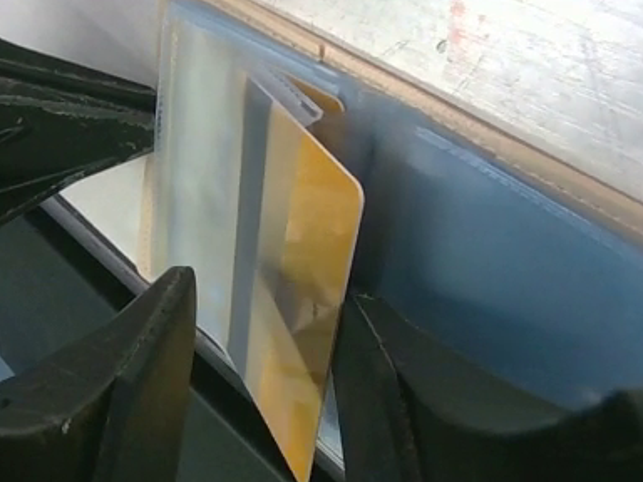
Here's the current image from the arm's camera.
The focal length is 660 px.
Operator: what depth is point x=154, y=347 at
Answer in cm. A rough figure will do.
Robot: 10 cm.
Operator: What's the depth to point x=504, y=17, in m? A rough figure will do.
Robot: 0.11 m.
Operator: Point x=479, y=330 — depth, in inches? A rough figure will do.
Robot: 5 in.
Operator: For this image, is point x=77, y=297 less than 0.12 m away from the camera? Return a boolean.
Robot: False
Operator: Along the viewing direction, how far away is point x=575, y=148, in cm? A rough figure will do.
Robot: 11 cm.
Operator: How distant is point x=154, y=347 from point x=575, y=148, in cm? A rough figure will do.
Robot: 7 cm.
